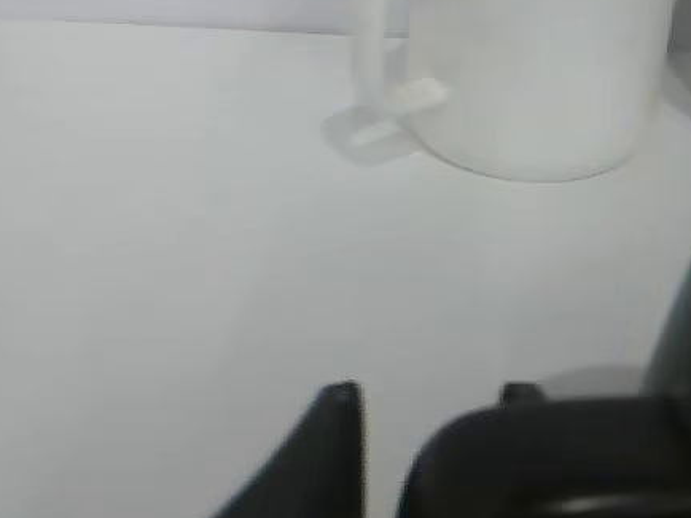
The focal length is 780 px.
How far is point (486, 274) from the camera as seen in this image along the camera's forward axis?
215 mm

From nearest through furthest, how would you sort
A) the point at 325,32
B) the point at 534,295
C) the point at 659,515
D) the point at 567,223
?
the point at 659,515 → the point at 534,295 → the point at 567,223 → the point at 325,32

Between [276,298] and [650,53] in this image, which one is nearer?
[276,298]

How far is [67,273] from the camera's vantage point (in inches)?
8.71

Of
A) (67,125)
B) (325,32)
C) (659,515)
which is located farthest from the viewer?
(325,32)

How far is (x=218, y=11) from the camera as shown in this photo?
1.204ft

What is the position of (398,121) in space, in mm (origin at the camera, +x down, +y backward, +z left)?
(-51, -289, -20)

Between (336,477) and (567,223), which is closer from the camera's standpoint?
(336,477)

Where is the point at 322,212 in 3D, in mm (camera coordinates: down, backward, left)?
(-14, -242, 7)

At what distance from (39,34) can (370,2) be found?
20.4 cm

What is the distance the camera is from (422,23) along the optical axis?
0.248 meters

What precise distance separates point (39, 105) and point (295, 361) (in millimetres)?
174

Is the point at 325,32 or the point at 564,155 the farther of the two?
the point at 325,32

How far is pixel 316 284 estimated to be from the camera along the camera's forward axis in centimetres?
21.4

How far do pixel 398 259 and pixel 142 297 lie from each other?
0.070 meters

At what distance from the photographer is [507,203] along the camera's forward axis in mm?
245

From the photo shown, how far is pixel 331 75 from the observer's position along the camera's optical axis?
32.4cm

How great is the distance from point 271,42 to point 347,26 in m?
0.037

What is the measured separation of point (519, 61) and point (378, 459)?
5.14 inches

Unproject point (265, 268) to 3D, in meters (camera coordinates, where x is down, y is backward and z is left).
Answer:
(0.003, -0.220, 0.022)

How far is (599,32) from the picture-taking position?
0.750ft

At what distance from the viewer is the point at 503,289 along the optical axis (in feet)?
0.689

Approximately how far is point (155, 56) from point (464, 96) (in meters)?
0.156
